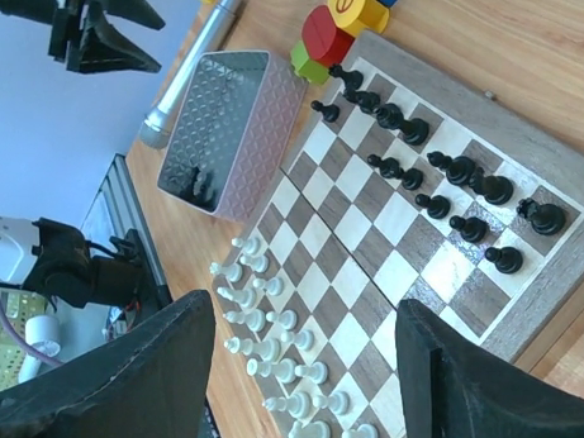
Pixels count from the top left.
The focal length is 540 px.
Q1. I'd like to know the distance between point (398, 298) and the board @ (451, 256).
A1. ~48mm

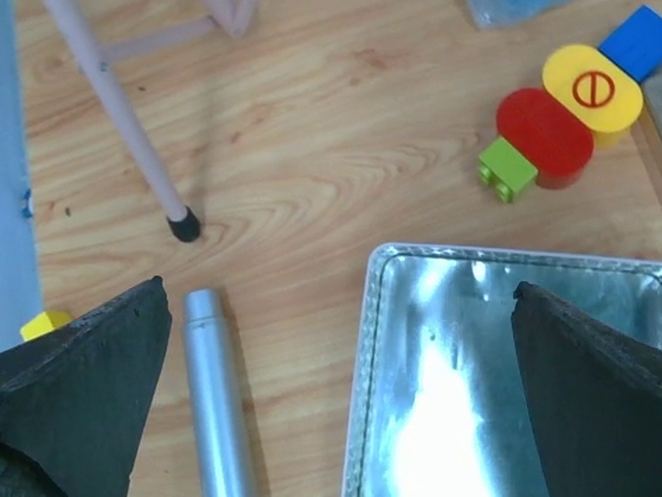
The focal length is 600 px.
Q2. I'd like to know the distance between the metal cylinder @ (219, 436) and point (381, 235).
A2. ~163mm

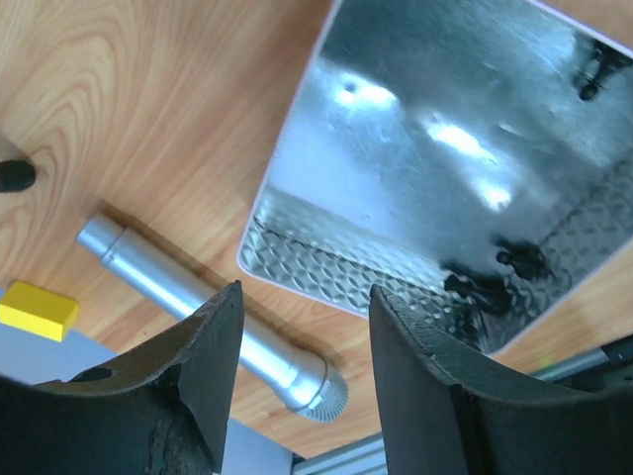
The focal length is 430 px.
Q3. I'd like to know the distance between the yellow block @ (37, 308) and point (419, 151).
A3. ~306mm

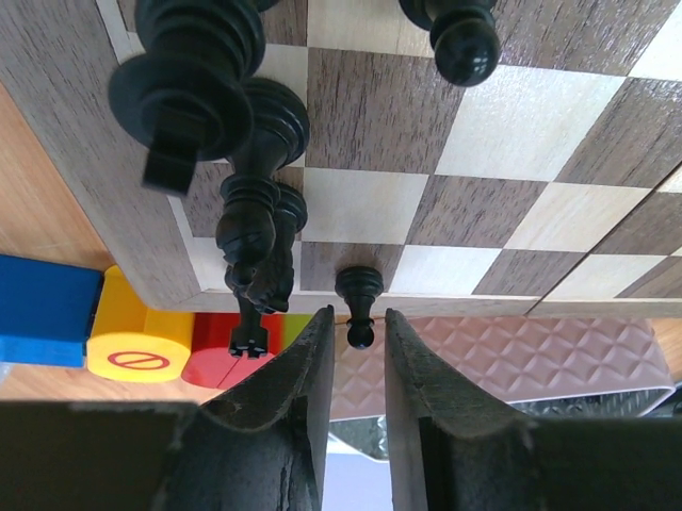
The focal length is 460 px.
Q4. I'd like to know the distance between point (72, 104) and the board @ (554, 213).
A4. ~114mm

